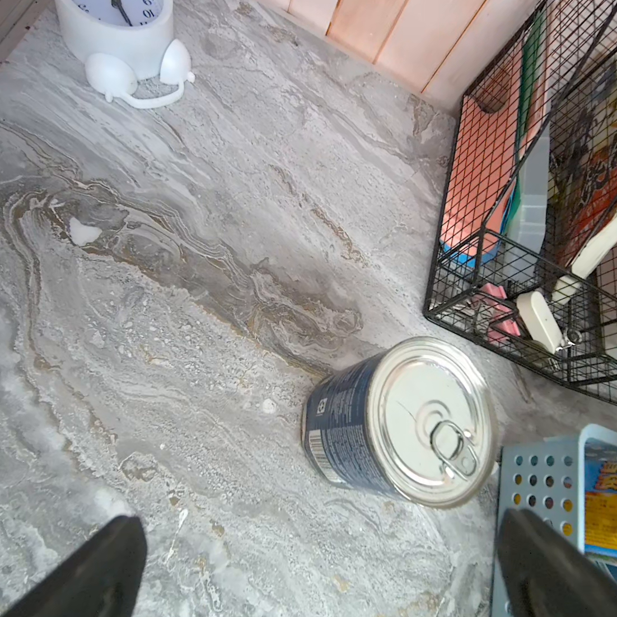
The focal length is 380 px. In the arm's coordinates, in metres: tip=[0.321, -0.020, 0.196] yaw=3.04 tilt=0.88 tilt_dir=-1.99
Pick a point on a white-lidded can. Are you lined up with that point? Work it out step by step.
White-lidded can: at (400, 417)
Going straight down, the gripper lands at: (224, 484)
Gap right in the picture ~ 0.076 m
Gap up in the picture ~ 0.035 m
Picture right, in the arm's axes = (cos(yaw), sin(yaw)) = (cos(3.04), sin(3.04)) = (-0.995, 0.101)
Picture up, in the arm's axes = (-sin(yaw), cos(yaw)) = (-0.101, -0.995)
Move = gap right * picture right + gap up * picture up = 0.076 * (-0.995, 0.101) + 0.035 * (-0.101, -0.995) = (-0.079, -0.027) m
Target = tip + move = (0.321, -0.020) + (-0.079, -0.027) = (0.242, -0.047) m
Length of the move = sqrt((-0.079)**2 + (-0.027)**2) = 0.083 m
Lined up (within 0.02 m)? 0.083 >= 0.02, so no
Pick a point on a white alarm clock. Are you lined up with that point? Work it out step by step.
White alarm clock: at (113, 4)
Going straight down, the gripper lands at: (224, 484)
Gap right in the picture ~ -0.121 m
Gap up in the picture ~ 0.333 m
Picture right, in the arm's axes = (cos(yaw), sin(yaw)) = (cos(3.04), sin(3.04)) = (-0.995, 0.101)
Picture up, in the arm's axes = (-sin(yaw), cos(yaw)) = (-0.101, -0.995)
Move = gap right * picture right + gap up * picture up = -0.121 * (-0.995, 0.101) + 0.333 * (-0.101, -0.995) = (0.087, -0.344) m
Target = tip + move = (0.321, -0.020) + (0.087, -0.344) = (0.408, -0.364) m
Length of the move = sqrt(0.087**2 + (-0.344)**2) = 0.355 m
Lined up (within 0.02 m)? 0.355 >= 0.02, so no
